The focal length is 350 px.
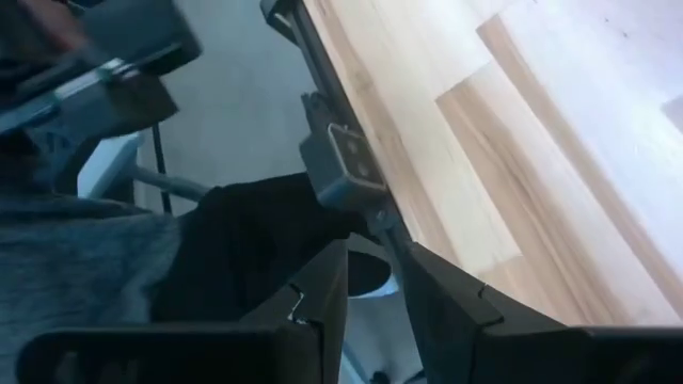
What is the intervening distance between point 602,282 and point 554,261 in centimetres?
2.2

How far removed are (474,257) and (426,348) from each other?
0.133 metres

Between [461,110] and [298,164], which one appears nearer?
[461,110]

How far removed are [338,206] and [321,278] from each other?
0.135 m

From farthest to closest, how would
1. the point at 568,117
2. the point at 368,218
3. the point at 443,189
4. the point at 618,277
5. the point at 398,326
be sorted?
the point at 398,326 > the point at 368,218 > the point at 443,189 > the point at 568,117 > the point at 618,277

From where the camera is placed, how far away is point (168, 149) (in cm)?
203.5

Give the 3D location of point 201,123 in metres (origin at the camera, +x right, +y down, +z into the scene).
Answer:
(-0.773, -0.389, 1.877)

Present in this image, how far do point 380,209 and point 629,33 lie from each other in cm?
16.6

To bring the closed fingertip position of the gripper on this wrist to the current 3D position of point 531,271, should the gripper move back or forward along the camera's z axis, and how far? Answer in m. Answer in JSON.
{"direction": "forward", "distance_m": 0.077}

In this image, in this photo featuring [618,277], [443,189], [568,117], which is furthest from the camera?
[443,189]

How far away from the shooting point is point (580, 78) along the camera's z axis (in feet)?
0.615

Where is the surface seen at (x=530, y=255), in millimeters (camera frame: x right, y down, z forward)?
(103, 33, 188)

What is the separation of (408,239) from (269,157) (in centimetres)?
137.3

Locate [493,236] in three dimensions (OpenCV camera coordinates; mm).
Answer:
(88, 24, 200)

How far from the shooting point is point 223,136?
1.749 meters

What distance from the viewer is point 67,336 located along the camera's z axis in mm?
35

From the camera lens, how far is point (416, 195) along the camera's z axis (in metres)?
0.229

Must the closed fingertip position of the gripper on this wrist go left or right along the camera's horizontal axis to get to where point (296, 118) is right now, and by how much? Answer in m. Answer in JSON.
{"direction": "left", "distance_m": 0.211}

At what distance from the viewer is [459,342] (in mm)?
66

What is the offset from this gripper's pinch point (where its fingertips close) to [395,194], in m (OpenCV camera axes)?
(0.026, -0.018, 0.129)

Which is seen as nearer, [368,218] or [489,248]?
[489,248]

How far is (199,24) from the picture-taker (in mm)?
2059

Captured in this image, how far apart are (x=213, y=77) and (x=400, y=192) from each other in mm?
1914

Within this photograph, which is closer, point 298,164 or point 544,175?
point 544,175

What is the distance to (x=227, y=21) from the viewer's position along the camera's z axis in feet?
6.202

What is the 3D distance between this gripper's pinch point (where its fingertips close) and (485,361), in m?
0.055

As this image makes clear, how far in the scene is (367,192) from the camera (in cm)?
21.2
